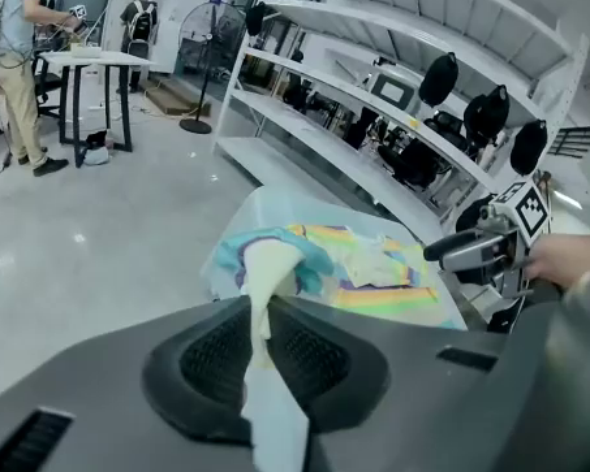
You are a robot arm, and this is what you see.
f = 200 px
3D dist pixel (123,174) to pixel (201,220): 0.71 meters
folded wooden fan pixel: not in this picture
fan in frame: yes
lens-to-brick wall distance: not in frame
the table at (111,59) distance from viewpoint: 0.57 meters
